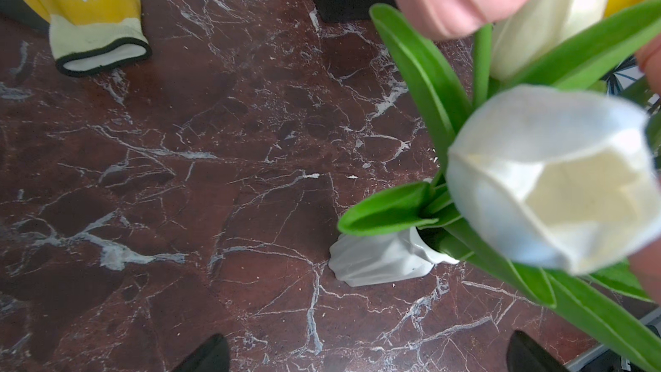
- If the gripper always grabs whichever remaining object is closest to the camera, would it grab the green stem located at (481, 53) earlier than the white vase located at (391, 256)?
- yes
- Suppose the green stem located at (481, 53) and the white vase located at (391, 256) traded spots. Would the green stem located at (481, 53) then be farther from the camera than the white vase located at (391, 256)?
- yes
